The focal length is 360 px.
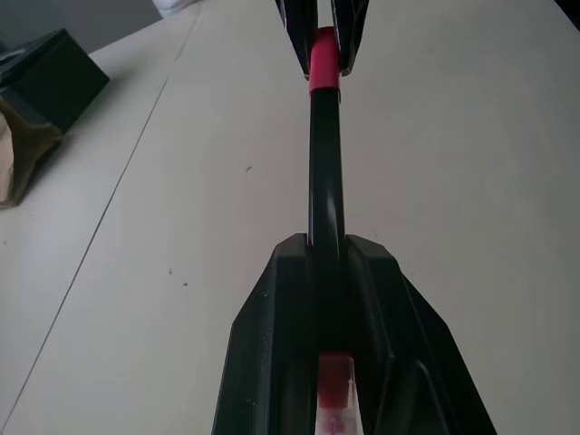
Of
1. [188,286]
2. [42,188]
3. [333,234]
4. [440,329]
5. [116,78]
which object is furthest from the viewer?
[116,78]

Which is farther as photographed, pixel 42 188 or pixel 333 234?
pixel 42 188

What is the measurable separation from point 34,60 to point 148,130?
206 mm

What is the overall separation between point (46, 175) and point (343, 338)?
45.0cm

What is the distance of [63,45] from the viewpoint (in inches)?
18.37

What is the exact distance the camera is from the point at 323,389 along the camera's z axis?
77 millimetres

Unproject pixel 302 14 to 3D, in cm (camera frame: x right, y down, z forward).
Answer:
(0.4, -7.2, 12.4)

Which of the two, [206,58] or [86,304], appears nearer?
[86,304]

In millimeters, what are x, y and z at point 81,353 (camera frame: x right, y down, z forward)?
(-133, 86, 225)

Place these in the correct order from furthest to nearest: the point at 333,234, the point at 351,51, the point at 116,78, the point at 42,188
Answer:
the point at 116,78 > the point at 42,188 > the point at 351,51 > the point at 333,234

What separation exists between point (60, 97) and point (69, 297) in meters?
0.323

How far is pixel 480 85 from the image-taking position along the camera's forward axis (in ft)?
0.748

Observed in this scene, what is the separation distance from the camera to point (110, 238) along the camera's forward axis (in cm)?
28.5

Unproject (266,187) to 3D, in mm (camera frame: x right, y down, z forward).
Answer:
(-16, -22, 245)

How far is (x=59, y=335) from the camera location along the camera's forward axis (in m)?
0.242

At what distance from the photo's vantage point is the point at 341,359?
75 millimetres

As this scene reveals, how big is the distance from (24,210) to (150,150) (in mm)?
163

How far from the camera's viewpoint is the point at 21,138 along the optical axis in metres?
0.418

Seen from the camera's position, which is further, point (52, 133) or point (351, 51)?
point (52, 133)

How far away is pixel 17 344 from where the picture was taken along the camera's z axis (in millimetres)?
254

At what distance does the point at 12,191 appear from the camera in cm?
39.5

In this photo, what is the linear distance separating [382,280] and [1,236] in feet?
1.420

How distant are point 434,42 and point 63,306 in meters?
0.343
